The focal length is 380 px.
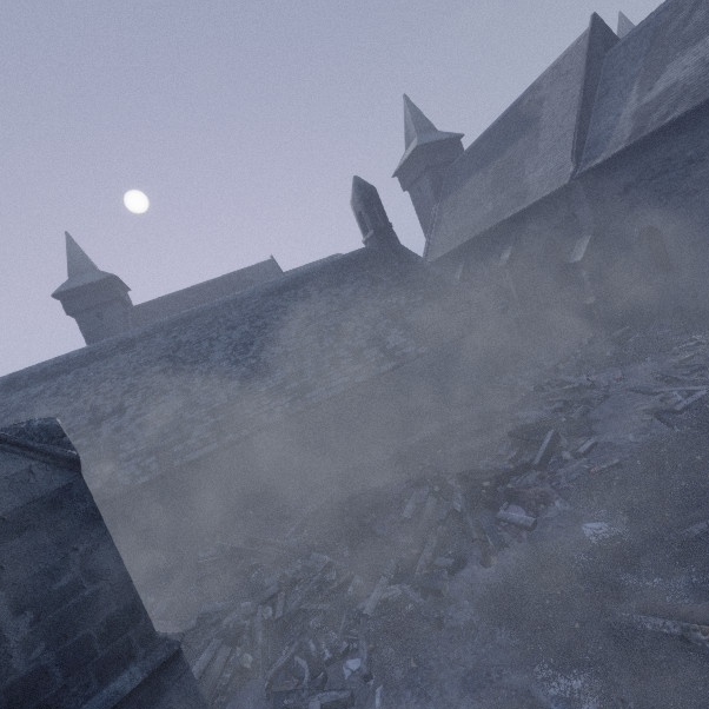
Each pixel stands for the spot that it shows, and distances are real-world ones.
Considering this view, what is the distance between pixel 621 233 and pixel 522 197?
16.8ft

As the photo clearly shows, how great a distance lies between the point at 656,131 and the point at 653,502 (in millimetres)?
13592

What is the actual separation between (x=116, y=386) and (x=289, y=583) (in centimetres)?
1257

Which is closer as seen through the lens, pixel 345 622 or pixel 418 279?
pixel 345 622

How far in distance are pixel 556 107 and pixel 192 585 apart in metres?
24.3

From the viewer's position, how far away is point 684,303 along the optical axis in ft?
48.4

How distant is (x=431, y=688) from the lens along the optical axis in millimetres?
5184

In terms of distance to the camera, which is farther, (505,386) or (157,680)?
(505,386)

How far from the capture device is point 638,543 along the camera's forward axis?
5860mm

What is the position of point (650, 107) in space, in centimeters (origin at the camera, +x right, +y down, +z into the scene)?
(1056, -880, 1369)

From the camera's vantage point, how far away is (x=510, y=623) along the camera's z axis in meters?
5.60

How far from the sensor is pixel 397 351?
16237mm

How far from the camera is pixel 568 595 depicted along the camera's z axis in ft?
17.7

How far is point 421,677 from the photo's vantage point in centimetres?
539

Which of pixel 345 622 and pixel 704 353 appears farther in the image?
pixel 704 353

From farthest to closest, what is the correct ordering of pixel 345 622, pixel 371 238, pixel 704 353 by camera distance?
pixel 371 238
pixel 704 353
pixel 345 622

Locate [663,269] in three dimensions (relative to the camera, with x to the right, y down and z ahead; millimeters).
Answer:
(12190, -3369, 15111)

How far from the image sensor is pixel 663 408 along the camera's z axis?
949 cm

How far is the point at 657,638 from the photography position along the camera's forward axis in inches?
174

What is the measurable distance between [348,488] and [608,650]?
7.65 metres

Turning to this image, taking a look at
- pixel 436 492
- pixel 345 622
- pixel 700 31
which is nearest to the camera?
pixel 345 622

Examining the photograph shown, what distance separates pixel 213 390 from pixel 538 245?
1700 cm

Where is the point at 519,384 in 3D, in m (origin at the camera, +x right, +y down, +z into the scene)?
(6.19, 1.13, 14.23)
